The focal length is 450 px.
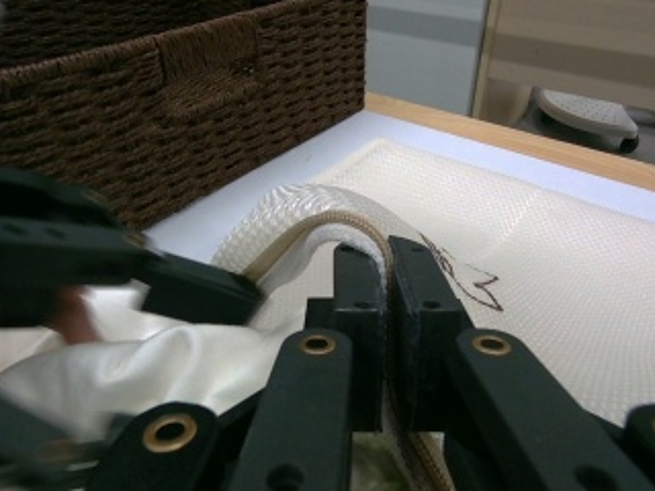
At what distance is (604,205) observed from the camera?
0.315m

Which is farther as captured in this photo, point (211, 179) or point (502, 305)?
point (211, 179)

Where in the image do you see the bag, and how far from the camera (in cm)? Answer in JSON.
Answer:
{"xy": [627, 269], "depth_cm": 25.9}

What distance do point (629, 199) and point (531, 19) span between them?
1.105 m

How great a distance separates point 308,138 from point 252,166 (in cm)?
6.8

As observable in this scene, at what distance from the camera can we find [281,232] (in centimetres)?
14.7

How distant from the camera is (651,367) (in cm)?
20.6

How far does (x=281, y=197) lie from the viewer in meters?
0.152

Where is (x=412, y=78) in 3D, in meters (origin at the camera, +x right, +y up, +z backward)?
(0.282, 0.552, -1.460)

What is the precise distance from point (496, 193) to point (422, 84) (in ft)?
4.081

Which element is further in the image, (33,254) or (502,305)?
(502,305)

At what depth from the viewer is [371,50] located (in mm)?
1487

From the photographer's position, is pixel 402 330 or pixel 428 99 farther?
pixel 428 99

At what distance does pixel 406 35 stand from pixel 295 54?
1.190 meters

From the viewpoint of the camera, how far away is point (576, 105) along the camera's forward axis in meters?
1.649

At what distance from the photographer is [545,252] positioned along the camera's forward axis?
27.3cm

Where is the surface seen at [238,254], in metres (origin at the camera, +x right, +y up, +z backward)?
(-0.033, -0.003, -0.164)

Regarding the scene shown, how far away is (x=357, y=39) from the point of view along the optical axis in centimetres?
40.9
